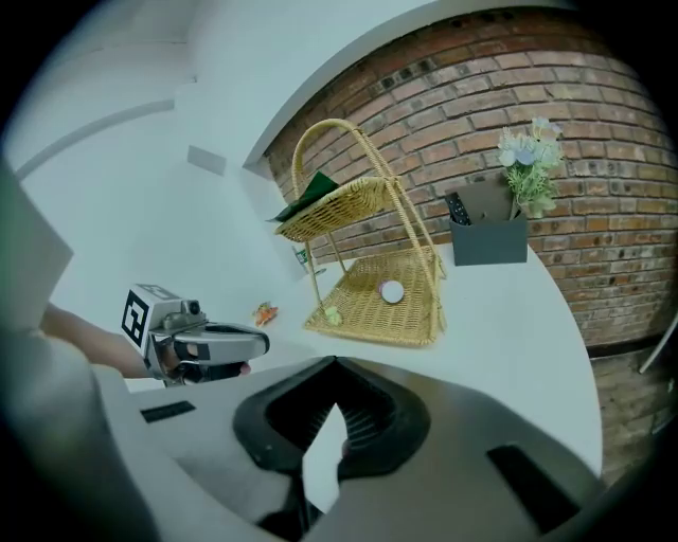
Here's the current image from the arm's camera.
Work out how far the point at column 485, row 310 is from the point at column 259, row 253. Give it in centimeters.
90.2 centimetres

Could you estimate how far the point at column 259, row 253 is from the camera? Give it in centimeters.
79.2 centimetres

Would you say the point at column 230, row 305 sits under 150 centimetres away from the camera?
yes

please estimate depth for the point at column 436, row 274
Give it in centimeters.
24.2 centimetres

Find the distance between the point at column 265, row 244 and the camera. Give it in centimeters.
81.1 centimetres

Next, the distance between the point at column 230, row 305 and the point at column 249, row 181. Give it in centimeters.
66.2 centimetres

Under 47 centimetres from the camera, the point at column 485, row 310?
yes

For the point at column 447, row 231 and the point at column 249, row 181, which is farther from the camera?
the point at column 249, row 181

